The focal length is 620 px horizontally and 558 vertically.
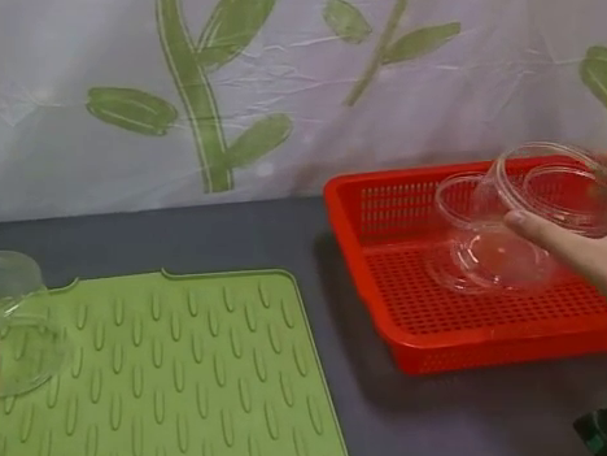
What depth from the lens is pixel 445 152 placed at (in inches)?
34.20

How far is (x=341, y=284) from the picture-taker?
2.408 feet

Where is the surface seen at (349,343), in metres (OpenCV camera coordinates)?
(0.046, 0.132, 0.677)

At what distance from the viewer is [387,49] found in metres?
0.728

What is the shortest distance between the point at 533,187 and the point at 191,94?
1.329ft

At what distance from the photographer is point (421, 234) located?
775mm

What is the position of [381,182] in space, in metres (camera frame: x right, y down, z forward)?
(0.090, -0.061, 0.741)

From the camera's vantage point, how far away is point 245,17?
66.6 cm

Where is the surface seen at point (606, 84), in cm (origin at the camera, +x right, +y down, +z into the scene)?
(39.3, -20.8, 83.7)

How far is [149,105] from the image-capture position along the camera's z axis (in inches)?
28.19

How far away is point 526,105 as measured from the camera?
83.9cm

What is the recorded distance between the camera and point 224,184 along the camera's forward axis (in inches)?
32.42

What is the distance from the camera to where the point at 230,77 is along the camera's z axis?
0.720 m
